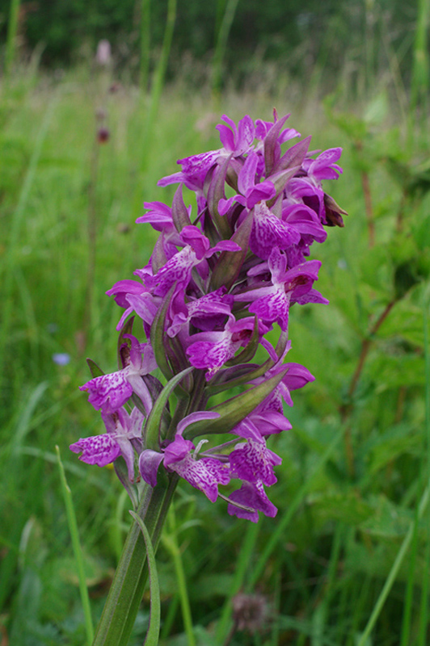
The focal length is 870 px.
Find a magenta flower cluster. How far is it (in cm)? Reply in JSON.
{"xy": [216, 316], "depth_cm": 16.1}
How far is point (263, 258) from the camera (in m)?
0.164
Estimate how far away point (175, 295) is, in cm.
15.8
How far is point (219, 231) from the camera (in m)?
0.166
